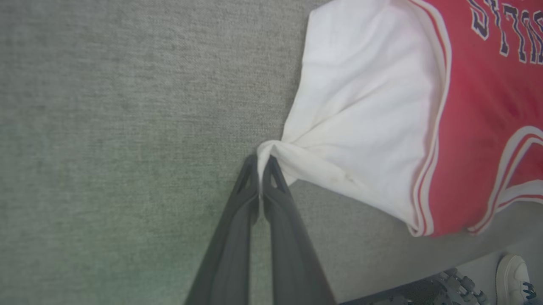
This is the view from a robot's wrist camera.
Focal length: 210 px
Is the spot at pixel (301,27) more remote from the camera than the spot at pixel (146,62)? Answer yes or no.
Yes.
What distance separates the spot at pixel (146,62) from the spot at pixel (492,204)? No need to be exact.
Around 250 mm.
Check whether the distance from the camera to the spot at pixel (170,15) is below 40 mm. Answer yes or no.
No.
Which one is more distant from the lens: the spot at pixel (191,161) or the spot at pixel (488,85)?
The spot at pixel (488,85).
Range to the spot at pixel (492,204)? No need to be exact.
Around 152 mm.
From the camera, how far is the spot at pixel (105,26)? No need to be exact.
Around 89 mm.
